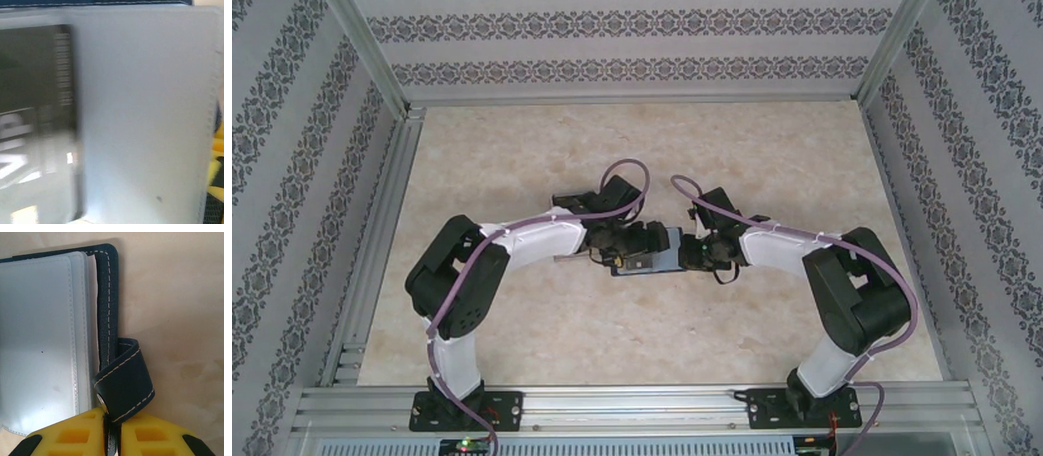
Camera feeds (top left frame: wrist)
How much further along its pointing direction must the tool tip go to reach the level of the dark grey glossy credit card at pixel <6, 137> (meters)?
0.017 meters
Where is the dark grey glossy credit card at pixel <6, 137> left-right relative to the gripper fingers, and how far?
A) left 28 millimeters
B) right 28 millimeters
A) left 28 millimeters
